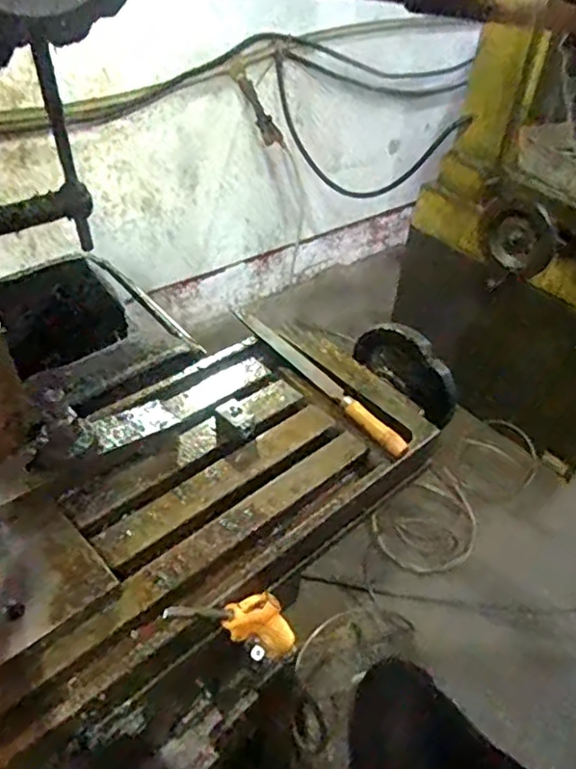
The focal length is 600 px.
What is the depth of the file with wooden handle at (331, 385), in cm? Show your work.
Edges: (243, 311), (403, 456)
Physical span ≈ 23.3 cm
Apparent span = sqrt((403 - 243)^2 + (456 - 311)^2) = 216 px
Depth = focal length * physical span / apparent span = 600 * 23.3 / 216 = 64.7 cm
